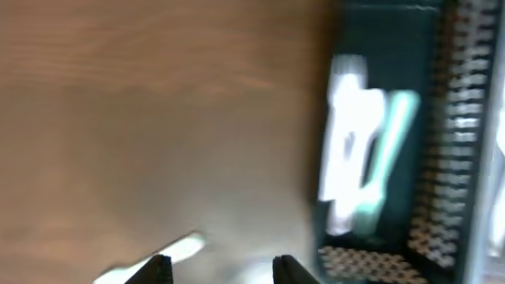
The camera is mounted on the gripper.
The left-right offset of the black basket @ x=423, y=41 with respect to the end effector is 217 millimeters right.
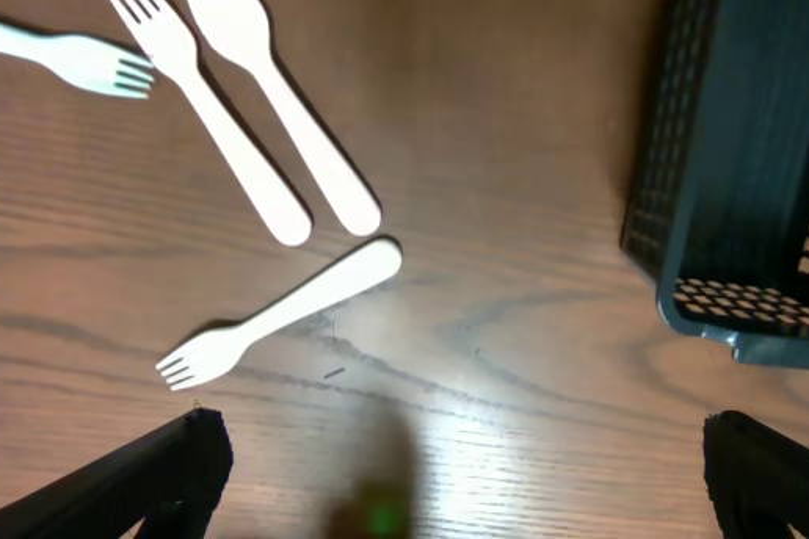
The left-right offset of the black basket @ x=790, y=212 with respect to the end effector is 200 millimeters right.
